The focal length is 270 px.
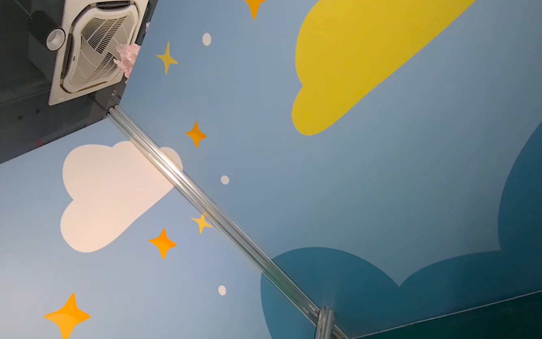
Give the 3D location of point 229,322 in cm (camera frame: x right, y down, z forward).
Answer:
(-10.2, 35.5, 62.9)

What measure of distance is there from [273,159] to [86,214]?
441 millimetres

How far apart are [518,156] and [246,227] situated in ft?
1.893

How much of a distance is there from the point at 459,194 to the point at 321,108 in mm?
316

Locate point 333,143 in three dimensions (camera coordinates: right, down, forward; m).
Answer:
(0.130, -0.046, 0.641)

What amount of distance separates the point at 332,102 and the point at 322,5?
6.17 inches

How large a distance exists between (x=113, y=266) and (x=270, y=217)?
0.409m

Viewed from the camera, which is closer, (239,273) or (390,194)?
(390,194)

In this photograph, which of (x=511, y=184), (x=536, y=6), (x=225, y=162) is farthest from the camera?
(x=225, y=162)

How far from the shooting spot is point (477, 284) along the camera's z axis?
2.177 ft

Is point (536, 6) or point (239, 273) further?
point (239, 273)

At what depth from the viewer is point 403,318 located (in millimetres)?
750

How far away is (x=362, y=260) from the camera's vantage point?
0.724m

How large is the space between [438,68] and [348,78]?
14.0 centimetres

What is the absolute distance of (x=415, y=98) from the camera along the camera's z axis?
57.5 cm

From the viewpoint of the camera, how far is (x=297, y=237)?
0.753 m

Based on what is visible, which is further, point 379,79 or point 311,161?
point 311,161

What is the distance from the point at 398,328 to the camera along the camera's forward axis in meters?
0.732

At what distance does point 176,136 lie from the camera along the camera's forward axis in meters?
0.740

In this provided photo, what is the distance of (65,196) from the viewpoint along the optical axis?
51.8 cm

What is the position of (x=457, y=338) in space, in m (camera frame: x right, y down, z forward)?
(0.405, 0.349, 0.619)

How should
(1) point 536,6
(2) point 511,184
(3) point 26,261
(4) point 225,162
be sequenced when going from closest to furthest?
(3) point 26,261 < (1) point 536,6 < (2) point 511,184 < (4) point 225,162

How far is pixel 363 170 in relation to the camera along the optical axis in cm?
64.4
